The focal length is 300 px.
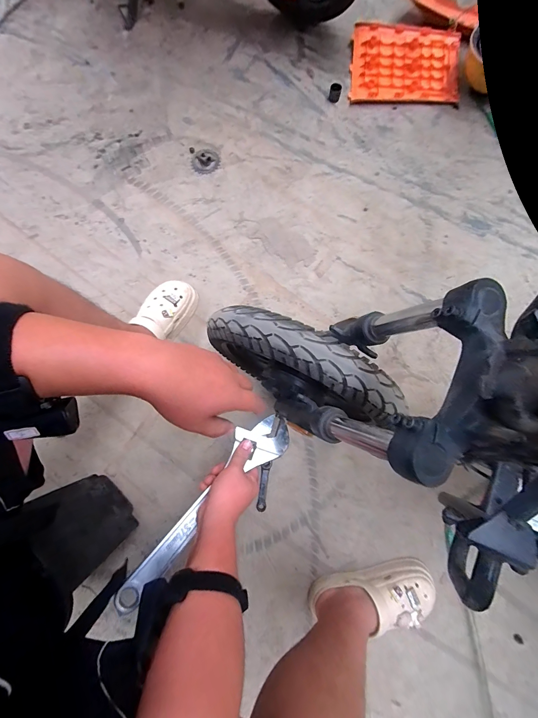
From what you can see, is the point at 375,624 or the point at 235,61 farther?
the point at 235,61

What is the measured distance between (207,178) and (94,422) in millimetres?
748

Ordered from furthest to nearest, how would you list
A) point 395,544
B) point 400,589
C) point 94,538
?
point 395,544, point 400,589, point 94,538

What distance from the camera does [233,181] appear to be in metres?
0.878

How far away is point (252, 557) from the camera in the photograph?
686 mm

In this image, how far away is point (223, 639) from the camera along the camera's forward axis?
28.5 centimetres

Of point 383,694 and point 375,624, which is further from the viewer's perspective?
point 383,694

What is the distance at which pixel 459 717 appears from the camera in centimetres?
62.3

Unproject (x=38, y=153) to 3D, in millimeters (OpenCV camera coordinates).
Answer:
(-682, -610, 880)

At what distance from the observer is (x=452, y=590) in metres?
0.669

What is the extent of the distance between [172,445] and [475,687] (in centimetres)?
83.7

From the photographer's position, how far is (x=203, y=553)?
361mm

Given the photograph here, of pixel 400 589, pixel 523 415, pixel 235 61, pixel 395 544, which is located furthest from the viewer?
pixel 235 61

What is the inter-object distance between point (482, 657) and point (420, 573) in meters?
0.213

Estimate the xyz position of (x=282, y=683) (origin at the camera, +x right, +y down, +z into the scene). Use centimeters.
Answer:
(1.7, 41.6, 38.1)

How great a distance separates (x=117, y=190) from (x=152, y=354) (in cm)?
84.3

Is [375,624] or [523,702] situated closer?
[375,624]

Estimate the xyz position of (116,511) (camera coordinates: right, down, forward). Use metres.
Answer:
(-0.333, 0.334, 0.649)

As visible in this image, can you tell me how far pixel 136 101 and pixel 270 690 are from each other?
4.607 ft

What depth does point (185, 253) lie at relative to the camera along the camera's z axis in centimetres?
83.5

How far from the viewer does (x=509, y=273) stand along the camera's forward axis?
82.3 cm

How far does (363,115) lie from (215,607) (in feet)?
3.956

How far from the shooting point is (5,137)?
88.0cm
